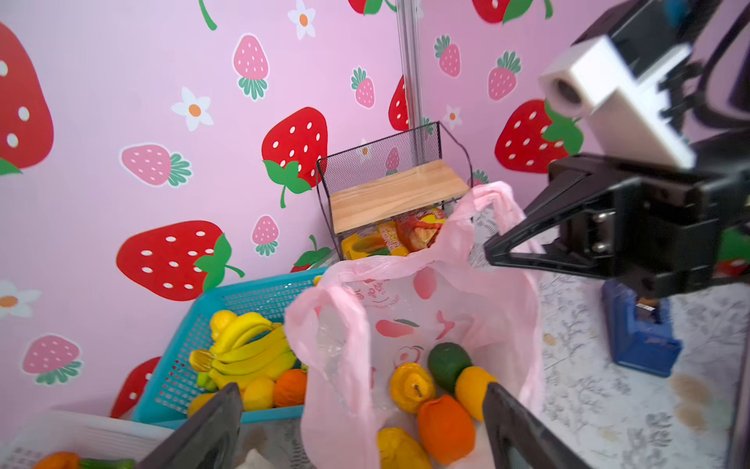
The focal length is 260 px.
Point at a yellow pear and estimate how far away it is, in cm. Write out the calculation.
Pixel: (413, 387)
Edges: (394, 401), (427, 373)
Apparent size = √((427 − 394)² + (401 − 373)²) = 43 px
Physical size ≈ 6.6 cm
Distance from the camera = focal length × physical size ÷ apparent size = 260 × 6.6 ÷ 43 = 39.9 cm
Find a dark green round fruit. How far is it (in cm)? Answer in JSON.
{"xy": [448, 362], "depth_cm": 40.0}
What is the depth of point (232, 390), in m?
0.09
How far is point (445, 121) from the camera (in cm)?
76.0
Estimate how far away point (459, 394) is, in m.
0.38
